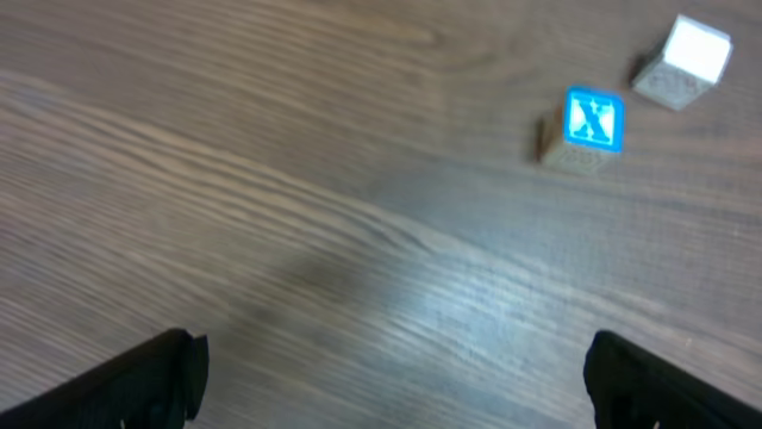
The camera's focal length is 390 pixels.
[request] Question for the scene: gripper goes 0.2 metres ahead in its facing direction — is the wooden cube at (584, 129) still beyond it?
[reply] No.
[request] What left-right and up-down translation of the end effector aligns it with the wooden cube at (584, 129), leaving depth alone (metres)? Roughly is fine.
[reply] Right by 0.10 metres / up by 0.02 metres.
